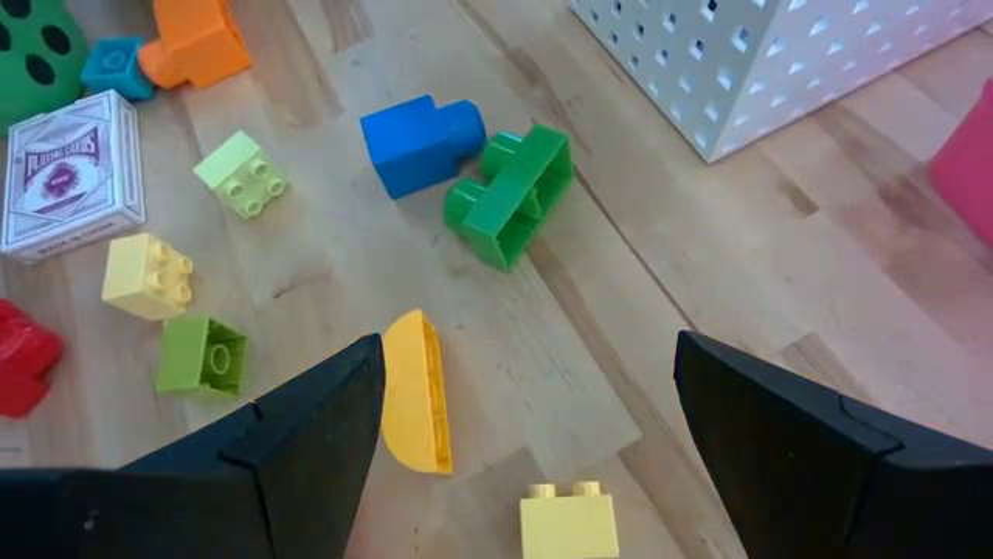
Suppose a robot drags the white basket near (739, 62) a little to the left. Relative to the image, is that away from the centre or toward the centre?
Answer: Toward the centre.
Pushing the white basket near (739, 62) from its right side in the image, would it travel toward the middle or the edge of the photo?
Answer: The middle.
